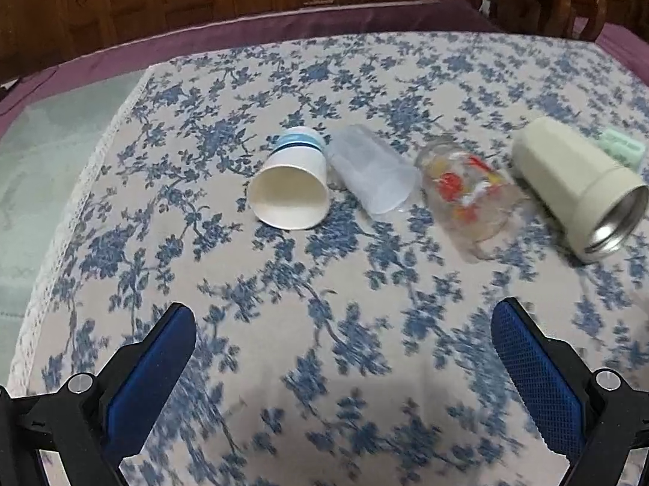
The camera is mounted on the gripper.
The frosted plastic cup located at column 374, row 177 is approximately 0.055 meters in width.
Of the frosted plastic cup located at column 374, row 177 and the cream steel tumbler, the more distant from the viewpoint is the frosted plastic cup.
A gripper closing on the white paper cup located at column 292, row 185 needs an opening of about 0.065 meters.
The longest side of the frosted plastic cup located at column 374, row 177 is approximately 0.096 meters.
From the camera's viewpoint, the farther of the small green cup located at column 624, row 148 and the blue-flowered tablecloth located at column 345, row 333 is the small green cup.
